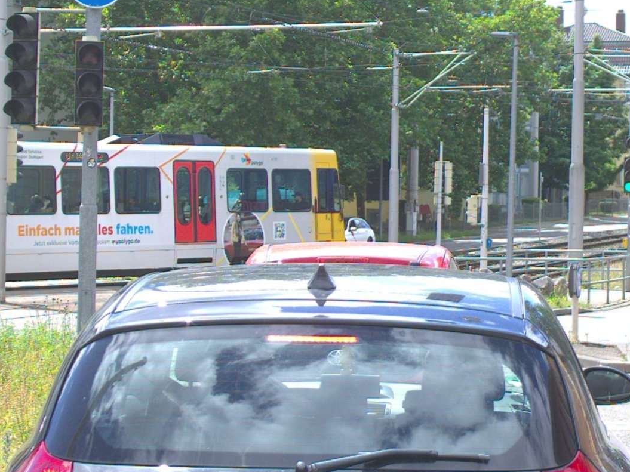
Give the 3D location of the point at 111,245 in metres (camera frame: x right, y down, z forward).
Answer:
(-4.84, 0.22, 48.66)

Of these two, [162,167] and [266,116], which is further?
[266,116]

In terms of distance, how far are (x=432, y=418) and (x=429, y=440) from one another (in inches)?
4.0

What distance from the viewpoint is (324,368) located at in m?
4.69

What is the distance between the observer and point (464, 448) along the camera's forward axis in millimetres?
4980

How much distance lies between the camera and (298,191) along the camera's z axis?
176 ft

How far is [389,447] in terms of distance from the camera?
194 inches

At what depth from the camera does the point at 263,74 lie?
230 ft

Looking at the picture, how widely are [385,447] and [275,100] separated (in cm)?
6669

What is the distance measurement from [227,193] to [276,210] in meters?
2.43

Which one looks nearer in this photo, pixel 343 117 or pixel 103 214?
pixel 103 214

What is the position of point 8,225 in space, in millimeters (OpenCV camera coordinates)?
(-6034, -212, 40232)

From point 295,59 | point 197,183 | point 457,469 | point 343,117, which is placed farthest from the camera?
point 343,117

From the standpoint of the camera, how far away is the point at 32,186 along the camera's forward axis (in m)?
40.3

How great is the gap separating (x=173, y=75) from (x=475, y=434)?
242 feet

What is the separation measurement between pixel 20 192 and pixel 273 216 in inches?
528

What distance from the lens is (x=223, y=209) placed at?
51.5 meters

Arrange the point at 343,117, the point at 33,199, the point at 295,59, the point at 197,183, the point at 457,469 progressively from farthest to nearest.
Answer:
1. the point at 343,117
2. the point at 295,59
3. the point at 197,183
4. the point at 33,199
5. the point at 457,469

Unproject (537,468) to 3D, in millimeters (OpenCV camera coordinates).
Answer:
(487, 507, 4469)

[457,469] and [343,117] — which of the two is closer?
[457,469]

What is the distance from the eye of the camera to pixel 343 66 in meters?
73.6

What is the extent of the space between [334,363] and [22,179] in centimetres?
3621

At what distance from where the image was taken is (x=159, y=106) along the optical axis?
251 ft
